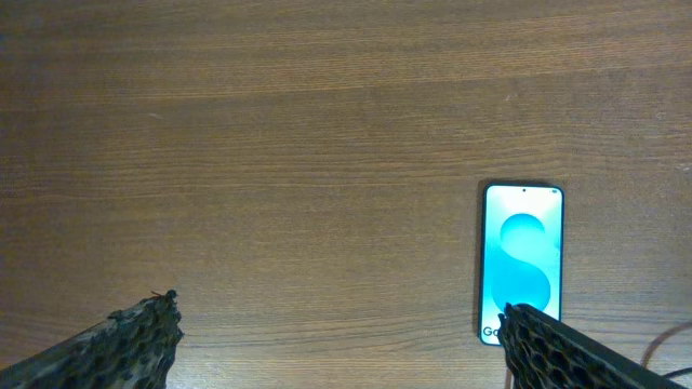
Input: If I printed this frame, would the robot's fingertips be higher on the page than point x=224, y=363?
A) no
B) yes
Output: B
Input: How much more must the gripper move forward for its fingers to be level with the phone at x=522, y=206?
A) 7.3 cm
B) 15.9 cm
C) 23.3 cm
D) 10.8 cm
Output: C
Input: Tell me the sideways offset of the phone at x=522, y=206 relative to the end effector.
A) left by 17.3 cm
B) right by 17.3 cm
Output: B
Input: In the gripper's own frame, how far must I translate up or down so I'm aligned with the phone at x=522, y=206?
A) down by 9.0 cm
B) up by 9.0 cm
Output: A
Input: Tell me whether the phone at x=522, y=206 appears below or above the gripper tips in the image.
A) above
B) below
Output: A
